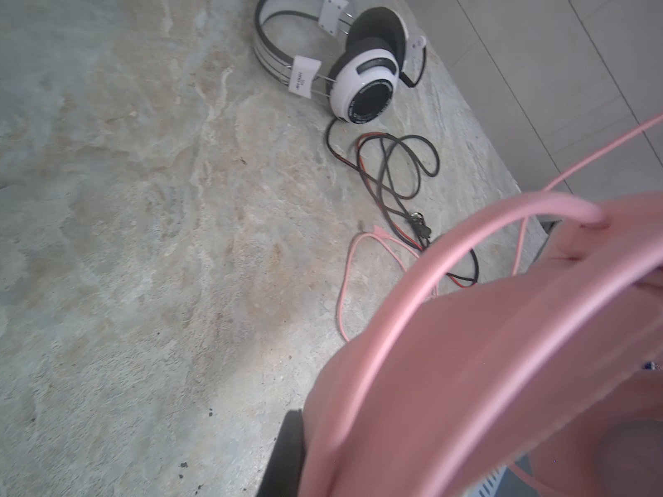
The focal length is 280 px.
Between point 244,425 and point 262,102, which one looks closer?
point 244,425

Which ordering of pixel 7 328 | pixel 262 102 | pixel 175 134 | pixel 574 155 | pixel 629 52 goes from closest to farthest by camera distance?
pixel 7 328, pixel 175 134, pixel 262 102, pixel 629 52, pixel 574 155

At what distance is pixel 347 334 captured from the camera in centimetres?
36.6

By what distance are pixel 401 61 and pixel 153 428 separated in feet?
1.705

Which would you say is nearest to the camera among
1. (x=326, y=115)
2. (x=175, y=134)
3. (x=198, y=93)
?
(x=175, y=134)

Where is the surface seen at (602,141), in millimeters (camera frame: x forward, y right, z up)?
(599, 508, 187)

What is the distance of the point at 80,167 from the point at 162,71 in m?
0.150

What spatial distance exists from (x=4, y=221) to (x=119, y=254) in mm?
95

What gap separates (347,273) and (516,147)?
0.548m

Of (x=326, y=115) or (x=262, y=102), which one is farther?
(x=326, y=115)

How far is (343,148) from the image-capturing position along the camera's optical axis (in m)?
0.442

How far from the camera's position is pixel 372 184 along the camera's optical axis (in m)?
0.454

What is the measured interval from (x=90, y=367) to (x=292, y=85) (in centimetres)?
38.3

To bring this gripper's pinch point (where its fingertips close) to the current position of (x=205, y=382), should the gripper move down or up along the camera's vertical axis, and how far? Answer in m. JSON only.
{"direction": "down", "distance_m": 0.075}

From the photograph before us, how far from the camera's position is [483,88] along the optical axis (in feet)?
2.206

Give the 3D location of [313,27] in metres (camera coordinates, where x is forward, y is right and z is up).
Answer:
(0.475, -0.033, 0.338)

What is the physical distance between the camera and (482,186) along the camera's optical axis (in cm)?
59.7

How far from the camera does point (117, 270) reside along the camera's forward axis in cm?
25.7

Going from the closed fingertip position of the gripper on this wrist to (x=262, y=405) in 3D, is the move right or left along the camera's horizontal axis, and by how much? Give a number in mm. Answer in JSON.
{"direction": "left", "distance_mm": 66}

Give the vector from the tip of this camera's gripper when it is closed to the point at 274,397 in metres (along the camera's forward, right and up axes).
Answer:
(0.211, -0.055, -0.103)

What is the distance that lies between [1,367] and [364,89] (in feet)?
1.522

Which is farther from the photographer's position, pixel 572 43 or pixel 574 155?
pixel 574 155

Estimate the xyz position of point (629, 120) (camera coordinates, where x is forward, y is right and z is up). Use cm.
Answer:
(56.7, 52.1, 21.0)

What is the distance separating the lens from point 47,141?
0.255m

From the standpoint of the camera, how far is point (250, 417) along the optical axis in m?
0.284

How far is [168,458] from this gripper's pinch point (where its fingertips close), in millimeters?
246

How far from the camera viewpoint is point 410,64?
43.7cm
